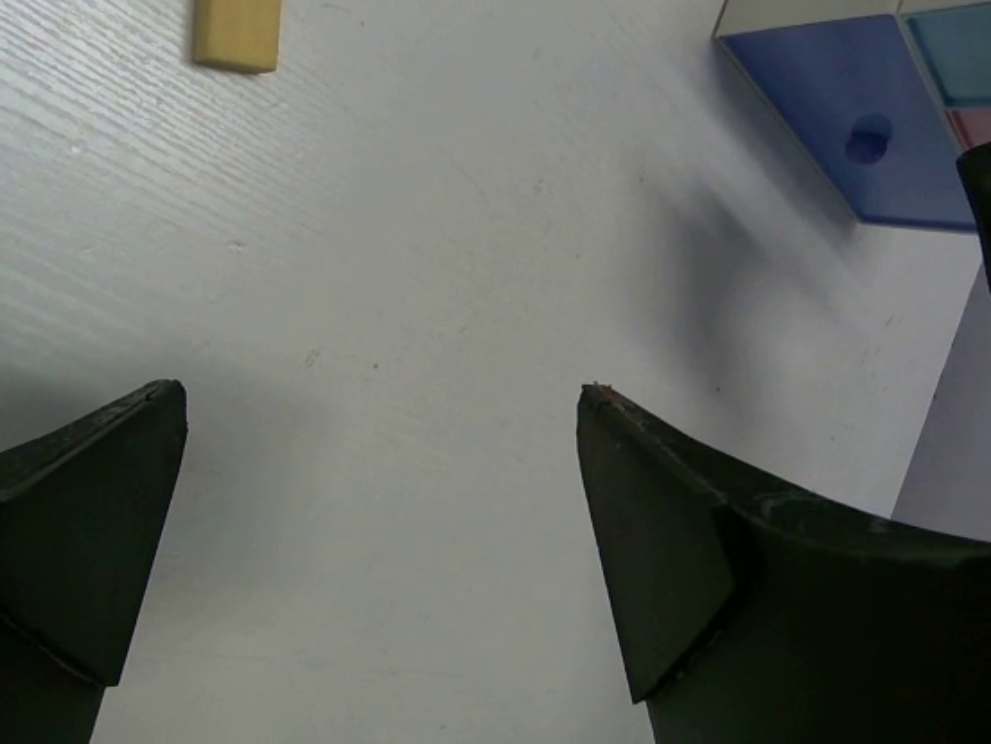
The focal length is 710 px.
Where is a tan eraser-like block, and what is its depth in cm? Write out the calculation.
Location: (237, 2)
Edges: (194, 3), (280, 7)
Span in the image = sqrt((280 - 194)**2 + (7 - 3)**2) = 86 px
Real span ~ 2.4 cm
Distance = focal length * real span / span in the image = 710 * 2.4 / 86 = 19.8 cm
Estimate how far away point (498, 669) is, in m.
0.344
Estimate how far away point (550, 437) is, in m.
0.334
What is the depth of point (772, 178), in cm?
40.9
